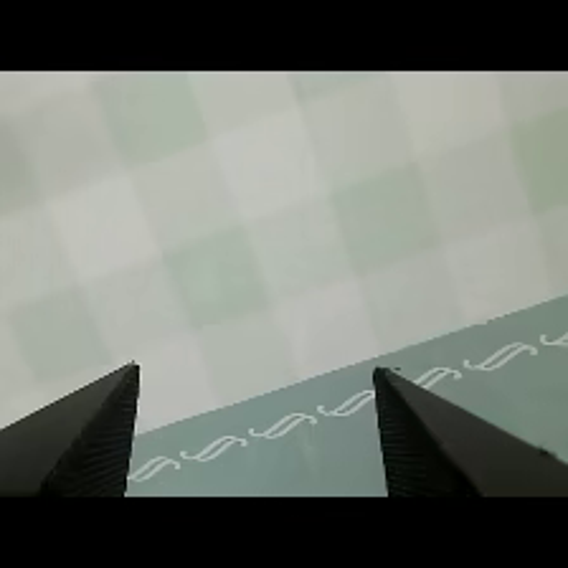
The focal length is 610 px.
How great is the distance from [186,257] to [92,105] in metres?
0.07

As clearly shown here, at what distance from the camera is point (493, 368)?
0.28 m

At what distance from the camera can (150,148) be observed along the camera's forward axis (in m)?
0.26

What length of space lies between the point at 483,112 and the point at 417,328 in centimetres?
9.5

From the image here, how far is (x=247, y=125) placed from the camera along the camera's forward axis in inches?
10.04

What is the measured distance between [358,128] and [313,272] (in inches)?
2.53

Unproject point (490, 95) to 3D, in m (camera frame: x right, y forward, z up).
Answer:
(0.092, 0.248, 0.081)

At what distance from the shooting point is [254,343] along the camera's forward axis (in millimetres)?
279

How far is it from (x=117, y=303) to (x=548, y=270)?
0.19 metres

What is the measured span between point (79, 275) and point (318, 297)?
0.353 ft

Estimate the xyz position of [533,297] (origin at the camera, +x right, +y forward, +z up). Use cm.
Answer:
(11.9, 26.8, -0.2)

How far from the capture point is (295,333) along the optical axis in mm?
277

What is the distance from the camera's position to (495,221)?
261 millimetres

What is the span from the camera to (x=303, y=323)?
0.905 feet

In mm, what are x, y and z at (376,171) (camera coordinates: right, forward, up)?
(47, 257, 52)

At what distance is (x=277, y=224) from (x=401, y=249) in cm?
5.5

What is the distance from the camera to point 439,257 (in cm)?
26.6

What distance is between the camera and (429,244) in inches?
10.40
